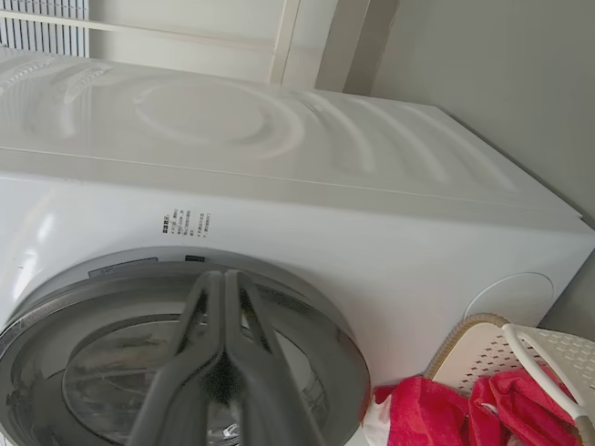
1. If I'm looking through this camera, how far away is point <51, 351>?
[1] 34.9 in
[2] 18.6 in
[2]
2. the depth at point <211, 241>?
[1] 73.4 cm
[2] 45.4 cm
[2]
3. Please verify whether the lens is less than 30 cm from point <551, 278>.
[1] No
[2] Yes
[1]
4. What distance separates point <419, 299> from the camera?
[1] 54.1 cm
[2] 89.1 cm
[1]
